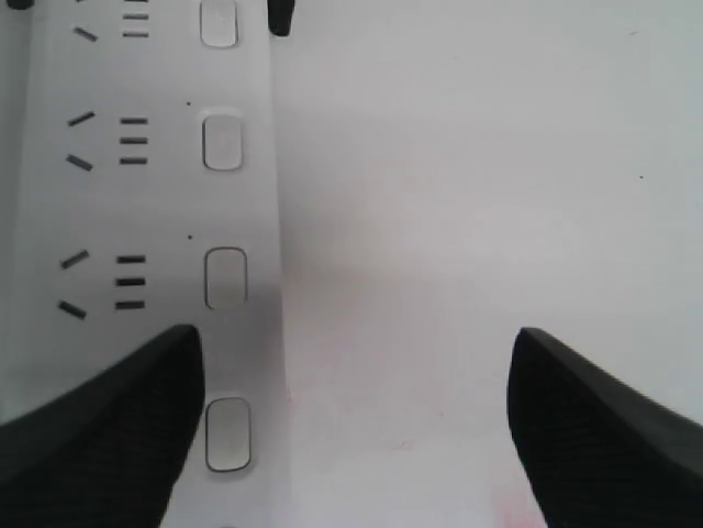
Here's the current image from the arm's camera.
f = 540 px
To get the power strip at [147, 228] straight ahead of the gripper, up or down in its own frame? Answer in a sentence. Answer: To aim directly at the power strip at [147, 228], the end effector must shift, in its own frame, up.
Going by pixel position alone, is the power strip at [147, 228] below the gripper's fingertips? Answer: No.
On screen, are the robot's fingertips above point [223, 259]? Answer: No.
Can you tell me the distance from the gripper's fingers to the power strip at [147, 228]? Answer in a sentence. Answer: From the fingertips, the distance to the power strip at [147, 228] comes to 3.1 inches.
